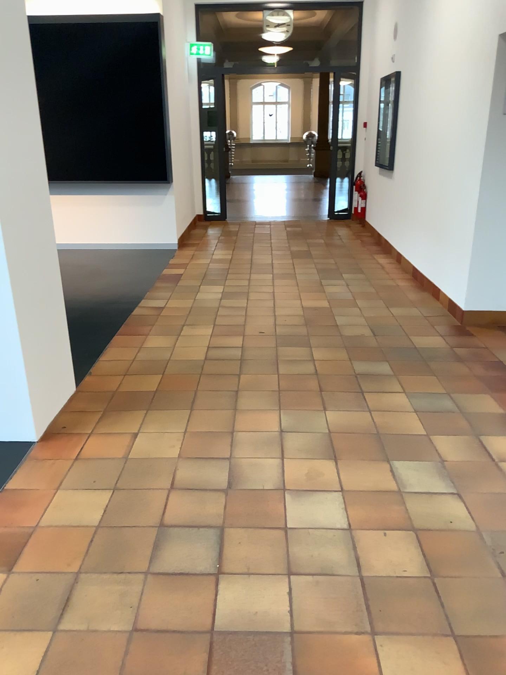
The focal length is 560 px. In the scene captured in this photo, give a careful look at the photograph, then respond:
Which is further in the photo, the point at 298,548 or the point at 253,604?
the point at 298,548

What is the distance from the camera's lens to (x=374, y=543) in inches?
84.2

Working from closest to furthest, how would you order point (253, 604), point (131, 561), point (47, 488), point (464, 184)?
point (253, 604) < point (131, 561) < point (47, 488) < point (464, 184)

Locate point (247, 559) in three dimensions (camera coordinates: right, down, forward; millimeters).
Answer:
(-15, 843, 2064)

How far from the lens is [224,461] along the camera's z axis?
2682 millimetres

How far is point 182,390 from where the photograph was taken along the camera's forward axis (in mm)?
3410

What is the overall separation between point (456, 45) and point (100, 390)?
399 centimetres

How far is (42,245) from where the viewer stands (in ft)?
9.19

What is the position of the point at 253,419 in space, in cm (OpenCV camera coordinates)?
(1, 49, 306)

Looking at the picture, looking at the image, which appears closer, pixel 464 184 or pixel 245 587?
pixel 245 587

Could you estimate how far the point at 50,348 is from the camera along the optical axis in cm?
301

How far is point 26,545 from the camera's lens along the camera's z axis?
2.14m

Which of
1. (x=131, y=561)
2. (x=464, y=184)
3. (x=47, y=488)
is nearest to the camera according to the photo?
(x=131, y=561)

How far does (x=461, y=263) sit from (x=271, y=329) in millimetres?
1613

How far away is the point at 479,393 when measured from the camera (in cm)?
337

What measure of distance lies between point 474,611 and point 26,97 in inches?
110

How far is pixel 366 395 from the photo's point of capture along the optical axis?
3332 millimetres

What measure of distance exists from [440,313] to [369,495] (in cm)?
269

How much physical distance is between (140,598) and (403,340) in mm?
2870

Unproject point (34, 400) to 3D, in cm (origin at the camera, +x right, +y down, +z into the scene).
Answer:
(-110, 36, 283)

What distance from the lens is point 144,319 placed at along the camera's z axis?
4.68m

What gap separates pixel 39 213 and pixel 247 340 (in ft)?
6.15

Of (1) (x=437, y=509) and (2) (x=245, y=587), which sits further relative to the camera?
(1) (x=437, y=509)
